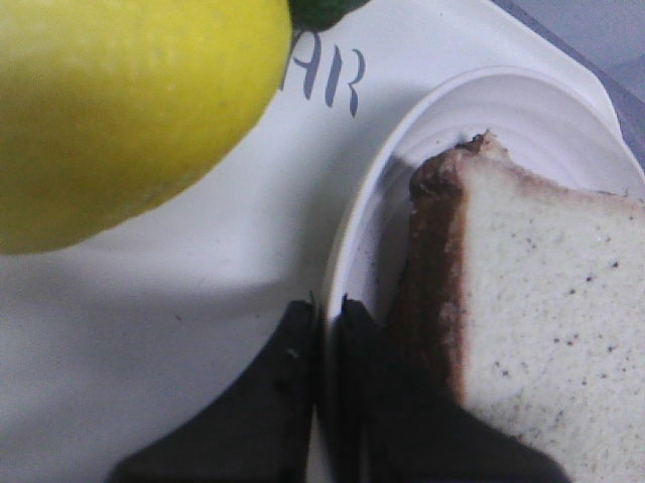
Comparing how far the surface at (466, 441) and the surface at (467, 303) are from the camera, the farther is the surface at (467, 303).
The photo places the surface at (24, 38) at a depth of 3 inches.
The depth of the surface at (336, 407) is 4 inches.
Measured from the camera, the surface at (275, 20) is 4 inches away.
